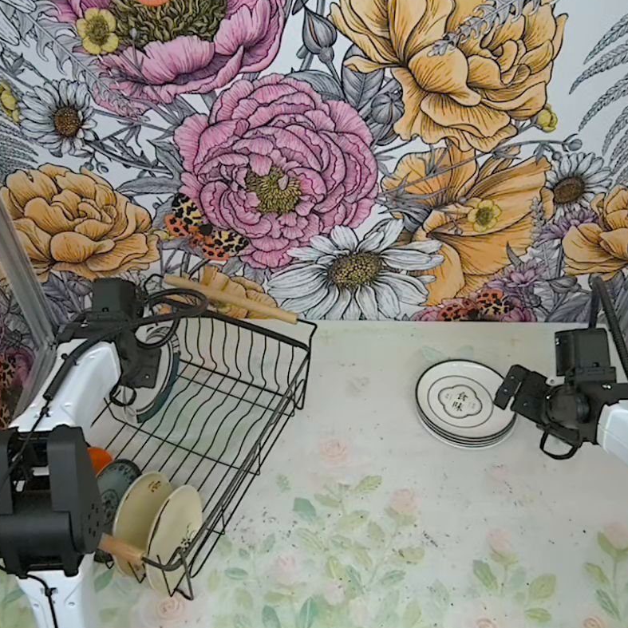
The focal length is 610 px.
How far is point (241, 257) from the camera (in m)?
1.149
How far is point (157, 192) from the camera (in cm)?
104.6
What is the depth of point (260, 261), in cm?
115.8
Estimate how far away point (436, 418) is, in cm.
106.2
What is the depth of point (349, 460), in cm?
104.3
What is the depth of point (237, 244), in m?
1.131
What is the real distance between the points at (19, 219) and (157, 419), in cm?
43.2
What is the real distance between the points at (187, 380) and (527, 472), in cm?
62.3
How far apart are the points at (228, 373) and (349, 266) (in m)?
0.311
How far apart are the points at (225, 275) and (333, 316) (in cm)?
24.0
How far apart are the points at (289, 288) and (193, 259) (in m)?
0.193
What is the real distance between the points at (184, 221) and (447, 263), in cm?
49.7
